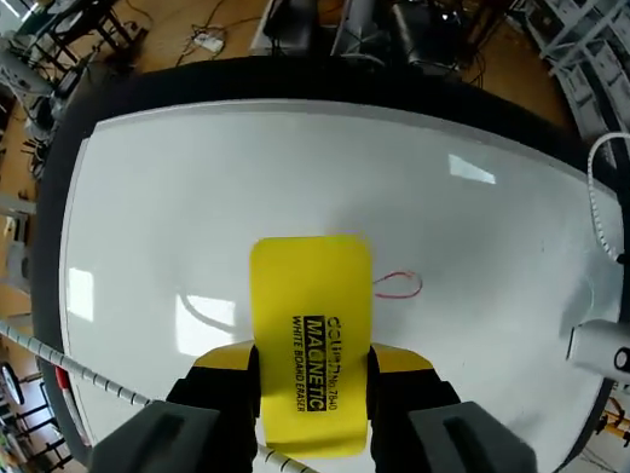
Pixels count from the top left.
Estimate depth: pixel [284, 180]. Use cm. 20.2 cm
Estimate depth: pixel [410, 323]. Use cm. 19.0 cm
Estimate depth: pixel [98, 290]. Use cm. 19.2 cm
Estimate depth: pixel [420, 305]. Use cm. 19.1 cm
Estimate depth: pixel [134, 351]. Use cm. 18.6 cm
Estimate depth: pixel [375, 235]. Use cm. 19.7 cm
